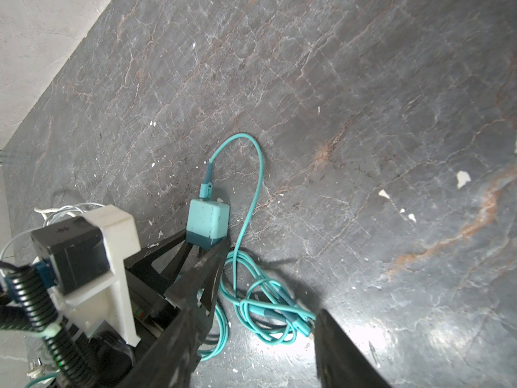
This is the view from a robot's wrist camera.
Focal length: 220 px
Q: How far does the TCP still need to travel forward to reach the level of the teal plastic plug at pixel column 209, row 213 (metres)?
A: Approx. 0.129 meters.
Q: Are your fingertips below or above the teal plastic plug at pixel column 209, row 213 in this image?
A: The fingertips appear below the teal plastic plug at pixel column 209, row 213 in the image.
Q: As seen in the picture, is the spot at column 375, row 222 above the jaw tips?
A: Yes.
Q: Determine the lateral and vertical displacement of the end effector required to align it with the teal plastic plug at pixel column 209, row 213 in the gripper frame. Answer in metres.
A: The gripper should go 0.045 meters to the left and 0.029 meters down.
